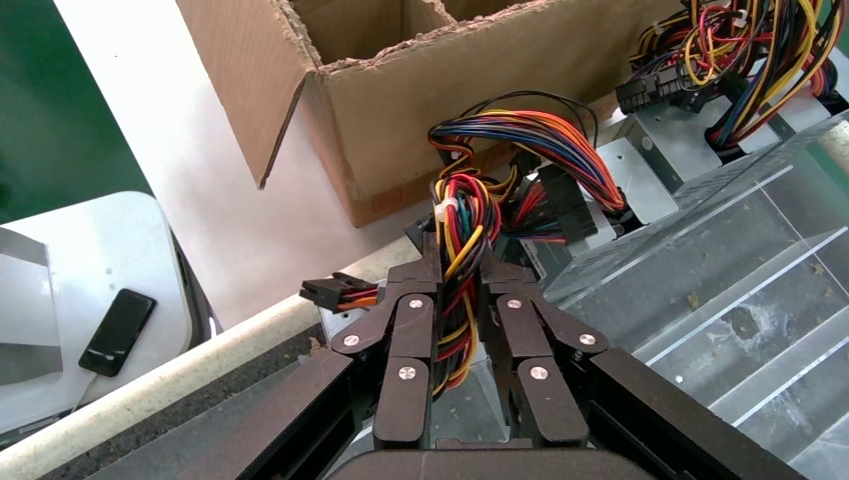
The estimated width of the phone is eighty-five millimetres.
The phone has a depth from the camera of nine hundred ten millimetres.
